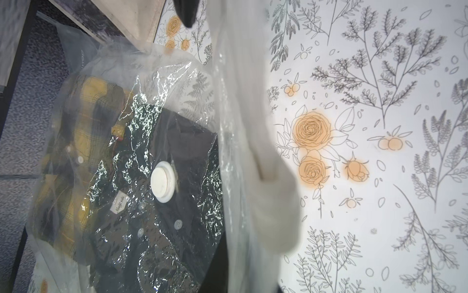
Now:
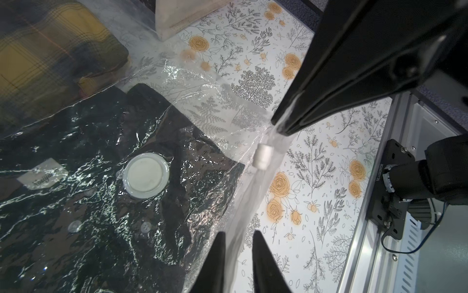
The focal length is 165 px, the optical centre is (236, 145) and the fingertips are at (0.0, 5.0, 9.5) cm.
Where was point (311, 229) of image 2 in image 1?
[398, 182]
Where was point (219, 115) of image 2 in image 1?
[210, 87]
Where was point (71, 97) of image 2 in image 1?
[113, 144]
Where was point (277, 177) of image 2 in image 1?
[306, 122]
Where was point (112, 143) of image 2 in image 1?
[140, 167]
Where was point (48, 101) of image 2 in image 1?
[104, 156]
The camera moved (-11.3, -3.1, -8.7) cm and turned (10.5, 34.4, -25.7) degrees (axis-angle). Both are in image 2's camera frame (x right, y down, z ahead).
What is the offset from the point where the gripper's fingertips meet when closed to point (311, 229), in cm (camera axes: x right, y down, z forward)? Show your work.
Match in image 1: (398, 182)
Lens distortion: small
Corrected for the turn = (398, 182) rotated by (-10.5, -34.4, 25.7) degrees = (244, 236)
Shift in x = 244 - 311 = -67 px
Pixels from centre = 244 - 236 = 8 px
Depth = (focal length · move right - pixels from centre · move ahead) / shift = (165 · (-11.3) - 8 · (-8.7)) / (-67) = (-1864.5 - (-69.6)) / (-67) = -1794.9 / (-67) = 26.8 cm
Right of the camera ≈ 12.3 cm
Down from the camera ≈ 12.8 cm
From the fingertips = (right, down, depth) - fingertips = (12.3, 12.8, 26.8) - (0.0, 5.0, 9.5) = (12.3, 7.8, 17.3) cm
If I closed now, would that point be between the fingertips? no
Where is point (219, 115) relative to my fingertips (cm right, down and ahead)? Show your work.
Match in image 1: (210, 87)
Lens distortion: small
Corrected for the turn = (210, 87) rotated by (-10.5, -34.4, 25.7) degrees = (123, 77)
Shift in x = 123 - 219 = -96 px
Pixels from centre = 123 - 236 = -113 px
Depth = (focal length · move right - pixels from centre · move ahead) / shift = (165 · (-11.3) - (-113) · (-8.7)) / (-96) = (-1864.5 - 983.1) / (-96) = -2847.6 / (-96) = 29.7 cm
Right of the camera ≈ -3.0 cm
Down from the camera ≈ -5.0 cm
From the fingertips = (right, down, depth) - fingertips = (-3.0, -5.0, 29.7) - (0.0, 5.0, 9.5) = (-3.0, -10.0, 20.2) cm
If I closed now, would that point be between the fingertips? no
